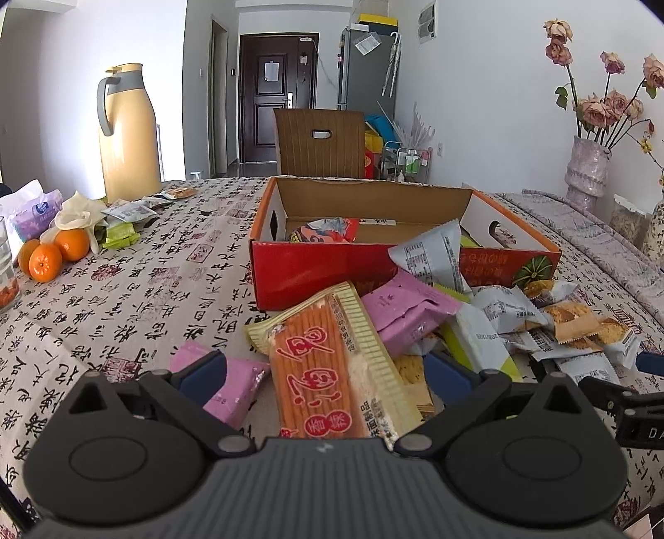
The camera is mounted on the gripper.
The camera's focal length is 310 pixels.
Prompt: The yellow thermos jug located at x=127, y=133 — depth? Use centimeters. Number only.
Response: 49

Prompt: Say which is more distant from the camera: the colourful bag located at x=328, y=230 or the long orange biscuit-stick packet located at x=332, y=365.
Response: colourful bag

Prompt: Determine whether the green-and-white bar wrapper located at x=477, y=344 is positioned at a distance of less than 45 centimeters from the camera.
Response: Yep.

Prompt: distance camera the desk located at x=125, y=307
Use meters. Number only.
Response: 0.26

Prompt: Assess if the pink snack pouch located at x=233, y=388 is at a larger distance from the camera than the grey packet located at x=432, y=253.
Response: Nope.

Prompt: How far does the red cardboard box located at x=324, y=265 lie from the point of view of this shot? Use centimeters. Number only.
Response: 25

